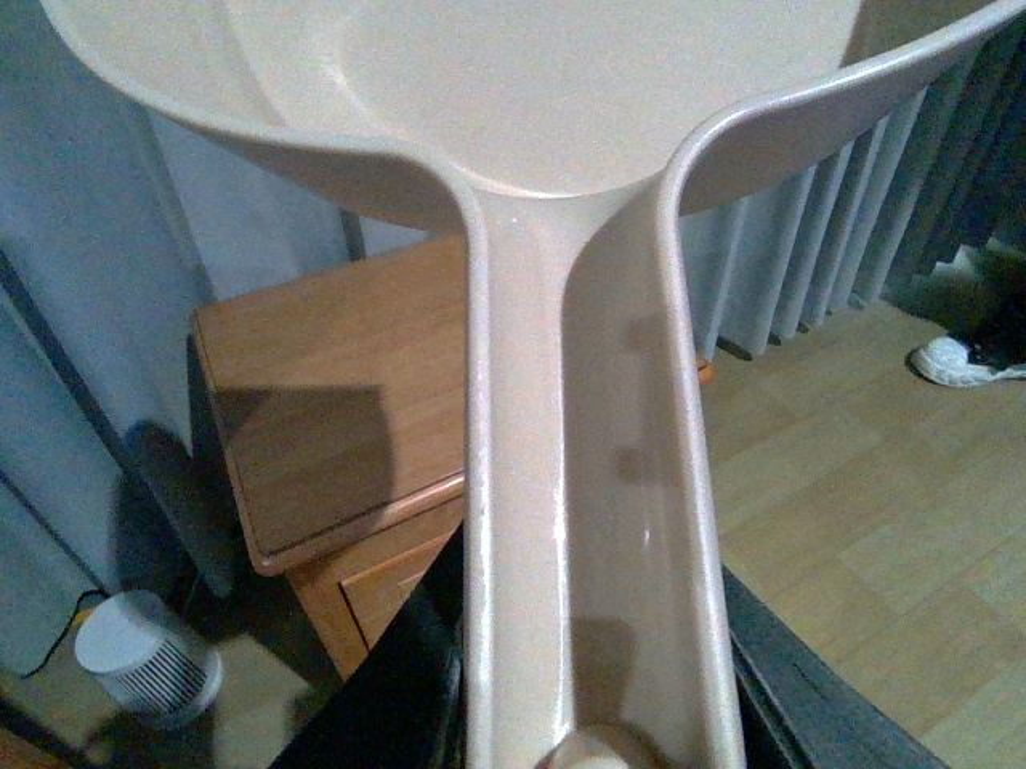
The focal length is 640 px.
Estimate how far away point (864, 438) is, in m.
1.238
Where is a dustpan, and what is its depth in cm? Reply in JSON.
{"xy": [587, 483], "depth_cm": 9.0}
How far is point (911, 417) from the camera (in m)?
1.271
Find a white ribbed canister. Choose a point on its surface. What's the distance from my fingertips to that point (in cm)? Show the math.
Where the fingertips would meet: at (569, 527), depth ≈ 10.2 cm
White ribbed canister: at (143, 659), depth ≈ 78.4 cm
Ahead = object depth - fingertip depth = 78.4 - 10.2 = 68.2 cm
Right of the fingertips ≈ -46.6 cm
Down from the fingertips ≈ 30.8 cm
Distance = √(ahead² + right² + down²) = √(68.2² + (-46.6)² + 30.8²) = 88.2 cm
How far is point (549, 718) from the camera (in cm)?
7.8
